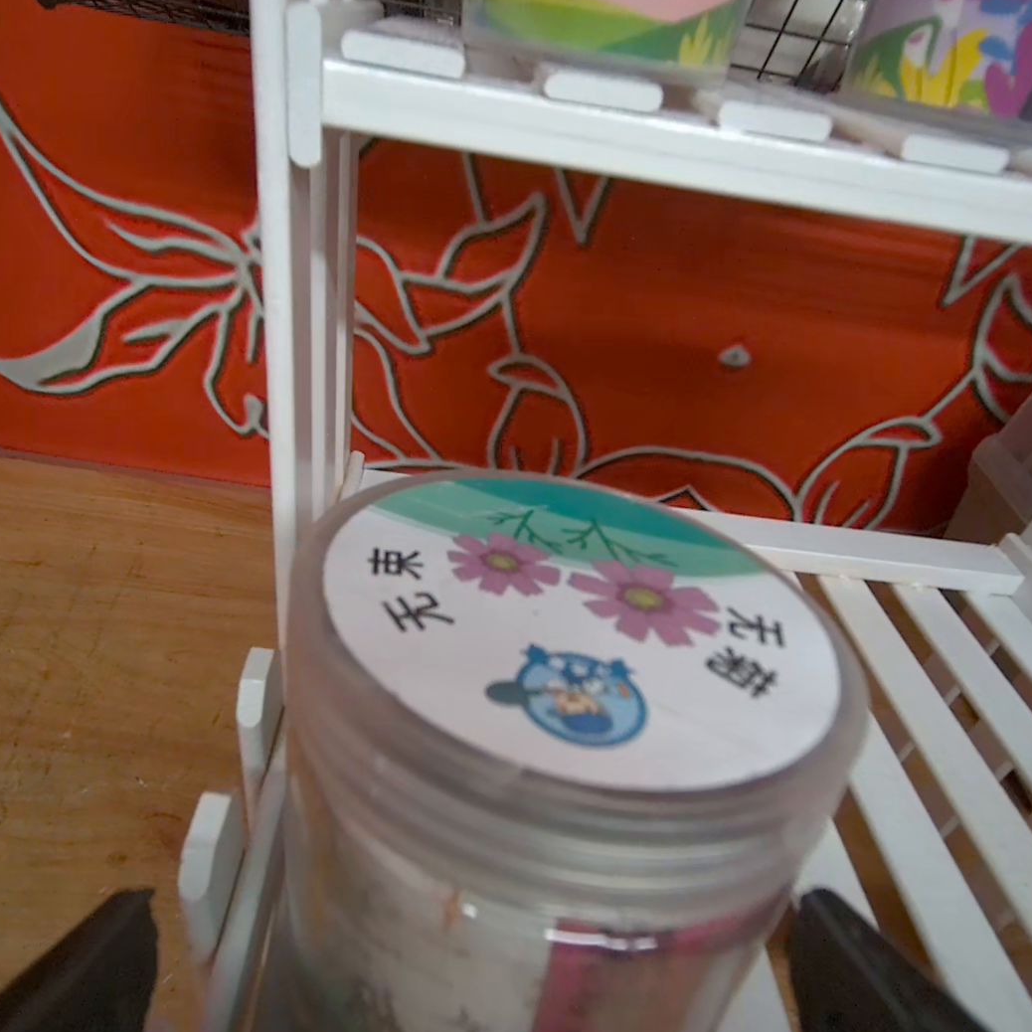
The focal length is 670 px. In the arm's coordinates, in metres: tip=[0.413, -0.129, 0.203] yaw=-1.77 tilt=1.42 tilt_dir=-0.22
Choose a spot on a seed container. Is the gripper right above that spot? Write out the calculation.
Seed container: pixel (574, 635)
Going straight down, the gripper lands at: (465, 920)
Gap right in the picture ≈ 0.011 m
Gap up in the picture ≈ 0.023 m
Picture right, in the arm's axes = (cos(yaw), sin(yaw)) = (cos(-1.77), sin(-1.77)) = (-0.198, -0.980)
Picture up, in the arm's axes = (-sin(yaw), cos(yaw)) = (0.980, -0.198)
Move = gap right * picture right + gap up * picture up = 0.011 * (-0.198, -0.980) + 0.023 * (0.980, -0.198) = (0.020, -0.015) m
New position = tip + move = (0.413, -0.129) + (0.020, -0.015) = (0.433, -0.144) m
Distance to move = sqrt(0.020^2 + (-0.015)^2) = 0.025 m
Lined up (within 0.02 m)? 0.025 >= 0.02, so no
